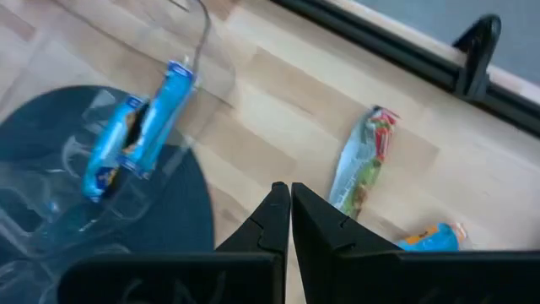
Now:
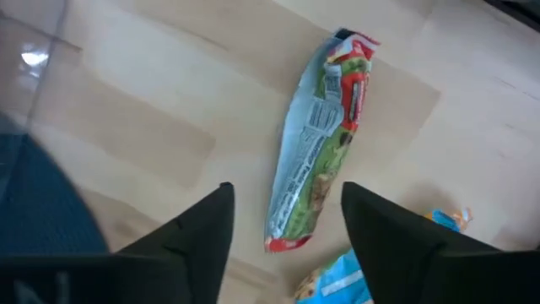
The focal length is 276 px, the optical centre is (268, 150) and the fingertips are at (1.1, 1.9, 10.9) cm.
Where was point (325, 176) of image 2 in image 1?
[364, 186]
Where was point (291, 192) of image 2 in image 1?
[342, 195]
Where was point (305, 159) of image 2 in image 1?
[352, 175]
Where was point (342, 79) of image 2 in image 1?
[376, 131]
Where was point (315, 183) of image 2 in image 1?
[357, 190]
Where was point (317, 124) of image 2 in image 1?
[360, 157]
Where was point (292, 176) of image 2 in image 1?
[343, 185]
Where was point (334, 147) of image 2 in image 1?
[370, 168]
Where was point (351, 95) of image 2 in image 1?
[380, 139]
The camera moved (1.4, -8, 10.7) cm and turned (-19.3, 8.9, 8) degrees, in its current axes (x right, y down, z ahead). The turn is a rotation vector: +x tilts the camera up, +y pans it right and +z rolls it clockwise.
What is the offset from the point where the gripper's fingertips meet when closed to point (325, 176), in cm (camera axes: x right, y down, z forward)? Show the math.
Match in image 1: (364, 186)
Lens distortion: small
Corrected for the turn = (364, 186) rotated by (19.3, -8.9, -8) degrees = (317, 82)
Disparity in y = 82 - 176 = -94 px
Pixels from centre = 82 - 150 = -68 px
Depth = (focal length × move down - pixels from centre × move ahead) / disparity = (276 × (-8) - (-68) × 10.7) / (-94) = (-2208 - (-727.6)) / (-94) = -1480.4 / (-94) = 15.7 cm
Right of the camera = (x - centre x) × depth / focal length = (325 - 268) × 15.7 / 276 = 3.2 cm
Down from the camera = (y - centre y) × depth / focal length = (176 - 150) × 15.7 / 276 = 1.5 cm
Offset = (right, down, depth) - fingertips = (3.2, 1.5, 15.7) - (1.1, 1.9, 10.9) = (2.1, -0.4, 4.8) cm
Between the fingers? no
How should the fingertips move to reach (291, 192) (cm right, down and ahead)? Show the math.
Match in image 1: (342, 195)
Lens distortion: small
Corrected for the turn = (342, 195) rotated by (19.3, -8.9, -8) degrees = (297, 94)
Disparity in y = 94 - 192 = -98 px
Pixels from centre = 94 - 150 = -56 px
Depth = (focal length × move down - pixels from centre × move ahead) / disparity = (276 × (-8) - (-56) × 10.7) / (-98) = (-2208 - (-599.2)) / (-98) = -1608.8 / (-98) = 16.4 cm
Right of the camera = (x - centre x) × depth / focal length = (291 - 268) × 16.4 / 276 = 1.4 cm
Down from the camera = (y - centre y) × depth / focal length = (192 - 150) × 16.4 / 276 = 2.5 cm
Offset = (right, down, depth) - fingertips = (1.4, 2.5, 16.4) - (1.1, 1.9, 10.9) = (0.3, 0.6, 5.5) cm
Between the fingers? no
